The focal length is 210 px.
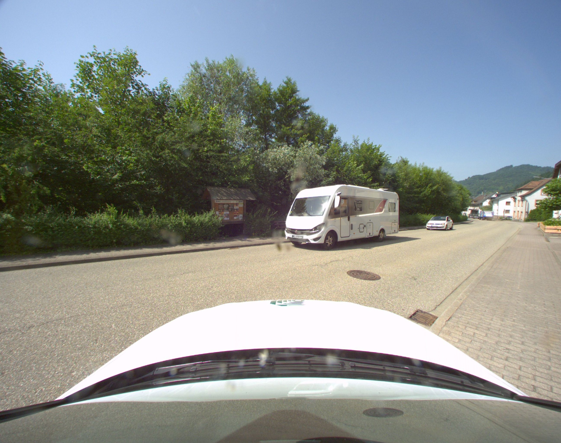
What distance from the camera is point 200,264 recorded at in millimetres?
5786

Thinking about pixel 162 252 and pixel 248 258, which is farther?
pixel 162 252

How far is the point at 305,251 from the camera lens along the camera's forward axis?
7867mm

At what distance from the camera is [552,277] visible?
17.2 ft

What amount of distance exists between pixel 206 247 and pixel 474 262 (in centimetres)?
966

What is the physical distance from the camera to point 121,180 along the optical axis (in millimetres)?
9514

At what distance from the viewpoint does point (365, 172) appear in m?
20.2

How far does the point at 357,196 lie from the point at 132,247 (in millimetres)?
9317

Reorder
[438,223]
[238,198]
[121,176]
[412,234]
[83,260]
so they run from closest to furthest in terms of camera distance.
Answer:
[83,260]
[121,176]
[238,198]
[412,234]
[438,223]

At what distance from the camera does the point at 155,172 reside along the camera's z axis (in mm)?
10213

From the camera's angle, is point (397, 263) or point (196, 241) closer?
point (397, 263)

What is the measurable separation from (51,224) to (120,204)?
3380mm

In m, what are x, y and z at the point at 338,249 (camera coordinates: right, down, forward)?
(2.16, 1.16, 8.44)

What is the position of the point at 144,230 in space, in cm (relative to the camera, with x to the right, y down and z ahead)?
(-530, 40, 797)

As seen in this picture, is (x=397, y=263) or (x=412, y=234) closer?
(x=397, y=263)

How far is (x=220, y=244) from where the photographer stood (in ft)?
28.9

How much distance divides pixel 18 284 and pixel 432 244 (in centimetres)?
1437

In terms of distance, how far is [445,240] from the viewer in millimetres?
12882

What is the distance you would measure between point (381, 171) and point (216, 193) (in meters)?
18.8

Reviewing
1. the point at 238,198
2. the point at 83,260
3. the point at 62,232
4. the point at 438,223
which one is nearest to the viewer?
the point at 83,260

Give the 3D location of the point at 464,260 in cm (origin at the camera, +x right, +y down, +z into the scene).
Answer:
(644, 141, 751)

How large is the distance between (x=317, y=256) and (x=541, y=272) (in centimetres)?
602

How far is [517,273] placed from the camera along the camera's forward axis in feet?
18.2
